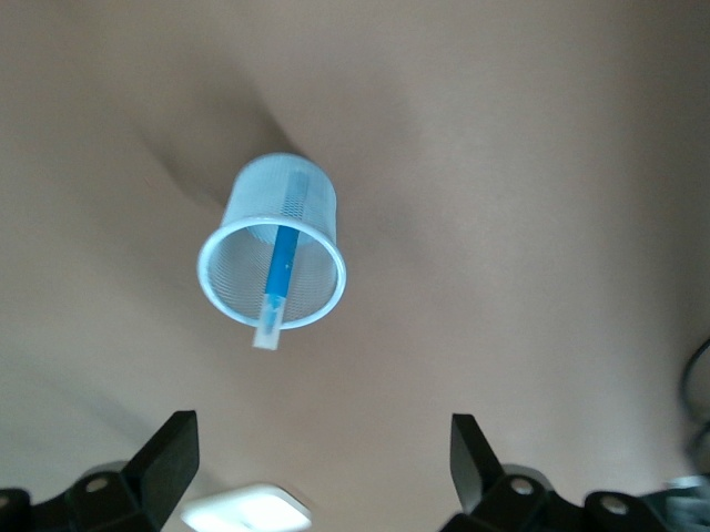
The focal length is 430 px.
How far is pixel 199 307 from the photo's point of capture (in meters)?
0.398

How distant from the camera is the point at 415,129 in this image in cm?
30.6

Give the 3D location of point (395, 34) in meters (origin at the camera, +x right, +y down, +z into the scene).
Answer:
(0.024, -0.146, 0.267)

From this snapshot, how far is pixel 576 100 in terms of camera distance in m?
0.299

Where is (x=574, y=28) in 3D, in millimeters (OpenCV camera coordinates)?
(138, -153, 270)

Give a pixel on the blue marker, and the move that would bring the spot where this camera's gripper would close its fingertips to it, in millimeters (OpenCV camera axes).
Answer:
(277, 277), offset (-40, -53, 110)

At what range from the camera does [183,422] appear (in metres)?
0.137

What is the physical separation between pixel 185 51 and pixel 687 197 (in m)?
0.400

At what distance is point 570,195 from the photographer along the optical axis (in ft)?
1.138

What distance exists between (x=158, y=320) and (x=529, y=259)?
0.349m

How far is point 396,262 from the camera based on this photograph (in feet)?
1.242

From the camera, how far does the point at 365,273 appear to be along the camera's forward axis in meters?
0.384

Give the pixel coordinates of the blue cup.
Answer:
(273, 242)

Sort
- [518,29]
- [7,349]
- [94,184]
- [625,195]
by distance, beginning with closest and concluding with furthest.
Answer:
[518,29] < [94,184] < [625,195] < [7,349]

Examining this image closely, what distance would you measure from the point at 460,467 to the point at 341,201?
0.785ft

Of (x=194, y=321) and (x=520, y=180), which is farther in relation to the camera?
(x=194, y=321)

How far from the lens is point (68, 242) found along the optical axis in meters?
0.345

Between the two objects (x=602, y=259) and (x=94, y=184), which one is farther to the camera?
(x=602, y=259)

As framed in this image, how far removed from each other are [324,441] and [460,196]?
37.4 centimetres
